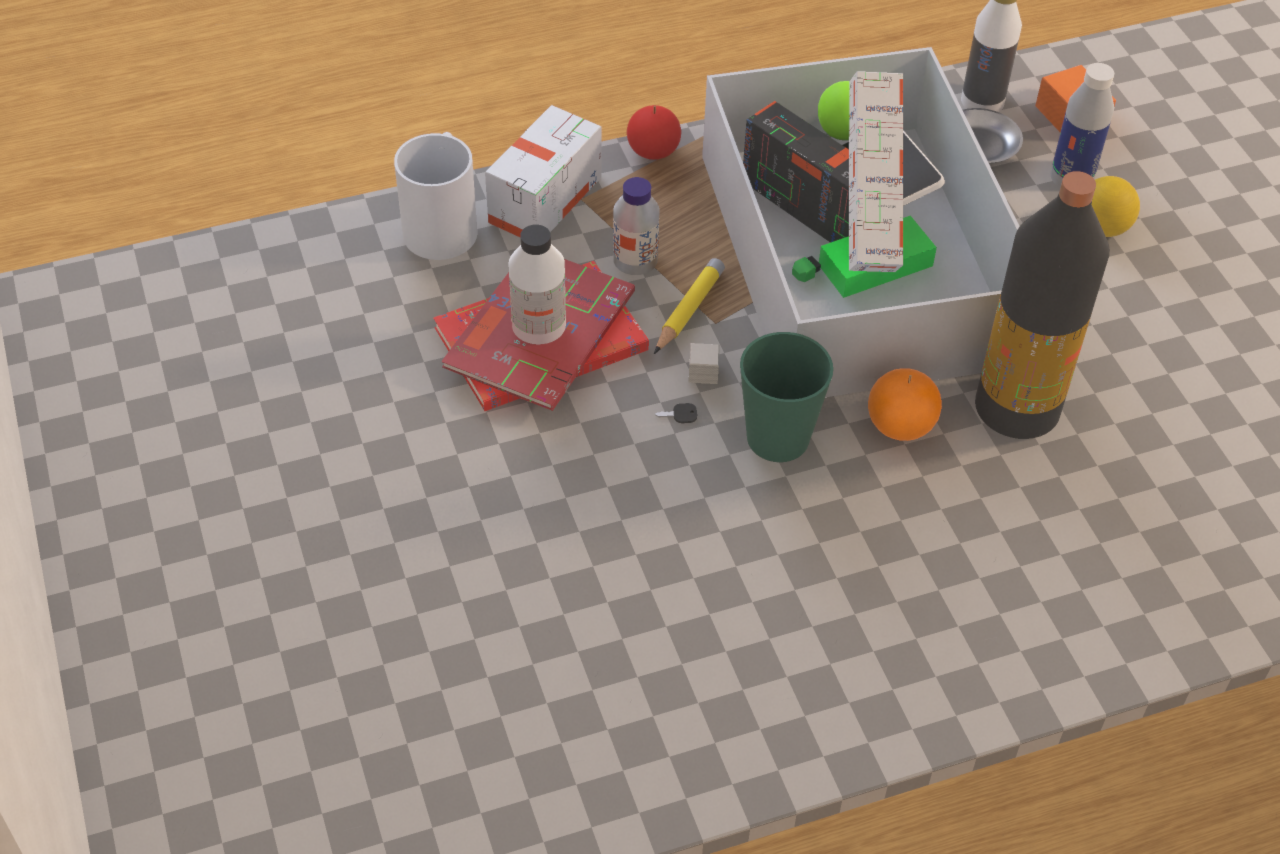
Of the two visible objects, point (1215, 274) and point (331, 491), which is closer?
point (331, 491)

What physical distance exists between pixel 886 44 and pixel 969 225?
174.8 cm

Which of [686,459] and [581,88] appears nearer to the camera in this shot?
[686,459]

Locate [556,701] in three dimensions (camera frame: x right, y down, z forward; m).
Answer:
(-0.075, 0.248, 1.643)

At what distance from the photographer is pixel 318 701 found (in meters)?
1.639

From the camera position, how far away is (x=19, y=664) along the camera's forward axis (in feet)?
4.622

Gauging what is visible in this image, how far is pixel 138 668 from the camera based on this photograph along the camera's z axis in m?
1.657

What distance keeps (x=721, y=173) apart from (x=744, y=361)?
330mm

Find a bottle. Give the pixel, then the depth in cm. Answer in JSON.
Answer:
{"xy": [1085, 125], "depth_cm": 200.6}

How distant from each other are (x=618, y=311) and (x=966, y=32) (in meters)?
2.014

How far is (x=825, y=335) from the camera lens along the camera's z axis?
5.907ft

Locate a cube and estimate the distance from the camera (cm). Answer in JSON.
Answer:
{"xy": [704, 363], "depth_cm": 186.4}

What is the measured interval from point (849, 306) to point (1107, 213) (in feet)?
1.001

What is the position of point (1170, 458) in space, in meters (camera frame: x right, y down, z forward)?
(0.534, 0.032, 1.834)

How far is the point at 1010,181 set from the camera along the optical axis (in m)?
2.089

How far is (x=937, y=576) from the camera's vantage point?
1.737 m

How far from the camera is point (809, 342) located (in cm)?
178.1

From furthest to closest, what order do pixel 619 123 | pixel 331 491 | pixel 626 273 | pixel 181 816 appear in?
pixel 619 123 → pixel 626 273 → pixel 331 491 → pixel 181 816

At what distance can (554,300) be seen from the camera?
1.841 m
